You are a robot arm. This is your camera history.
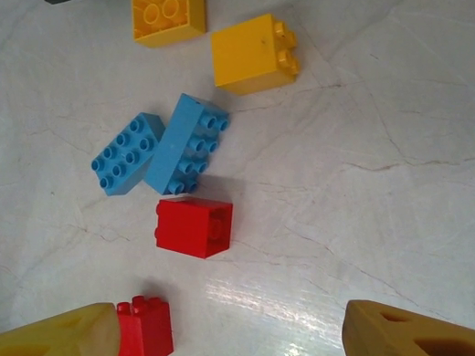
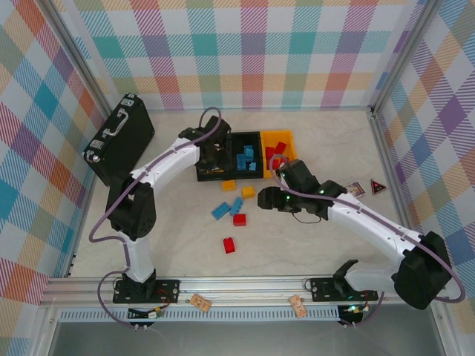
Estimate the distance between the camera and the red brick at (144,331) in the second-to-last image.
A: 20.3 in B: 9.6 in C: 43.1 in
B
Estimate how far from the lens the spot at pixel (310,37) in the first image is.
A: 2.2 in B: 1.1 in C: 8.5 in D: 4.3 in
C
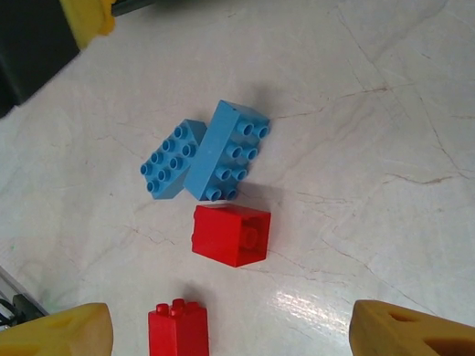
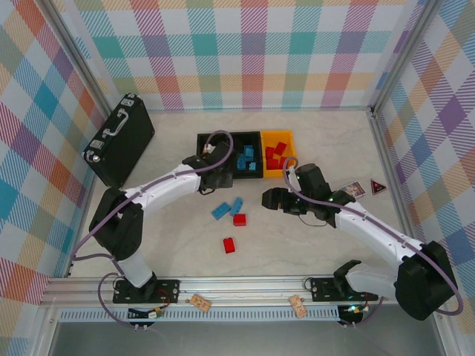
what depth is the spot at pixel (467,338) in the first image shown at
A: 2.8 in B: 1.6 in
A
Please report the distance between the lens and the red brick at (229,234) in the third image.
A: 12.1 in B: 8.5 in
B
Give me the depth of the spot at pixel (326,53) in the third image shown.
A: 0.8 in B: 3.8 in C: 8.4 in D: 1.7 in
C
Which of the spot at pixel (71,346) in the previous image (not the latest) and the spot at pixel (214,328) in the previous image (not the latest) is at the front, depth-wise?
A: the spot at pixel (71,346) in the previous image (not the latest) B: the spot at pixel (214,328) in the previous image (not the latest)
A
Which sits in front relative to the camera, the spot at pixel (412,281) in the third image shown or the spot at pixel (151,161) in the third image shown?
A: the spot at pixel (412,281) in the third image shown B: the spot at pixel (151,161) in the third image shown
A
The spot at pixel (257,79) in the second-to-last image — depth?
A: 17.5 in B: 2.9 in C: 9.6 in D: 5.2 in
C
